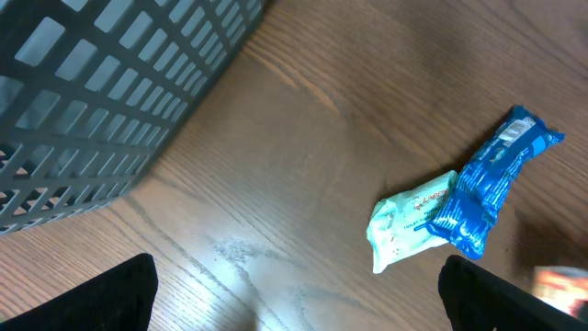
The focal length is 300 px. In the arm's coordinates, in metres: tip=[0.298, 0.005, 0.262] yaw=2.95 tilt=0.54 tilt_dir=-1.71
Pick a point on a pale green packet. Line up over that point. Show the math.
Pale green packet: pixel (399, 235)
Where the gripper would land: (301, 213)
Offset right in the picture ≈ 0.108 m
Offset up in the picture ≈ -0.021 m
Picture right, in the arm's axes = (cos(yaw), sin(yaw)) = (cos(2.95), sin(2.95)) = (-0.982, 0.190)
Picture up, in the arm's axes = (-sin(yaw), cos(yaw)) = (-0.190, -0.982)
Move = offset right * picture right + offset up * picture up = 0.108 * (-0.982, 0.190) + (-0.021) * (-0.190, -0.982) = (-0.102, 0.041) m
Goal = tip + move = (0.298, 0.005) + (-0.102, 0.041) = (0.196, 0.046) m
Distance to move = sqrt((-0.102)^2 + 0.041^2) = 0.110 m
Lined up before the move (within 0.02 m)? 0.110 >= 0.02, so no
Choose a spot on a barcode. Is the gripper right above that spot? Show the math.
Barcode: pixel (519, 127)
Where the gripper would land: (301, 213)
Offset right in the picture ≈ 0.242 m
Offset up in the picture ≈ 0.099 m
Picture right, in the arm's axes = (cos(yaw), sin(yaw)) = (cos(2.95), sin(2.95)) = (-0.982, 0.190)
Picture up, in the arm's axes = (-sin(yaw), cos(yaw)) = (-0.190, -0.982)
Move = offset right * picture right + offset up * picture up = 0.242 * (-0.982, 0.190) + 0.099 * (-0.190, -0.982) = (-0.256, -0.051) m
Goal = tip + move = (0.298, 0.005) + (-0.256, -0.051) = (0.042, -0.046) m
Distance to move = sqrt((-0.256)^2 + (-0.051)^2) = 0.261 m
Lined up (within 0.02 m)? 0.261 >= 0.02, so no
